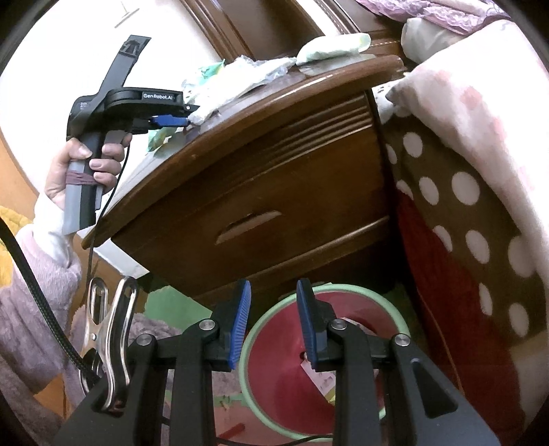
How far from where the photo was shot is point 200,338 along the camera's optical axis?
0.065 m

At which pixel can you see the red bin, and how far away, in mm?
(284, 370), 364 mm

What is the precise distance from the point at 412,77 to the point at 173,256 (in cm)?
36.6

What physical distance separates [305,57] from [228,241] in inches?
11.97

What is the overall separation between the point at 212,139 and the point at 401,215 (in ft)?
0.834

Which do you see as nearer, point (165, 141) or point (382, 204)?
point (382, 204)

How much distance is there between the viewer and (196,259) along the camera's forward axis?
0.293 m

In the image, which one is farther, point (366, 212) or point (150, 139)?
point (150, 139)

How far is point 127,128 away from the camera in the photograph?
0.166 metres

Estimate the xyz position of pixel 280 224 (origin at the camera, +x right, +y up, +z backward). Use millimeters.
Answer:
(8, 9, -271)

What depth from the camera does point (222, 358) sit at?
0.198 feet

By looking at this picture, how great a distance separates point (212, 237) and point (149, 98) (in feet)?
0.610

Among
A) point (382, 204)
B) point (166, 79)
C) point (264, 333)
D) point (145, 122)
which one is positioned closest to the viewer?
point (145, 122)

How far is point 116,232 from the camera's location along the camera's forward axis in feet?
0.751

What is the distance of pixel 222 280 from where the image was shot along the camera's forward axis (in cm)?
34.0

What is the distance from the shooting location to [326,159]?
21.4 centimetres

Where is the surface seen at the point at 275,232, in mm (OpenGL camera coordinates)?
(0, -2, -279)

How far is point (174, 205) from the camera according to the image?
22.0 cm
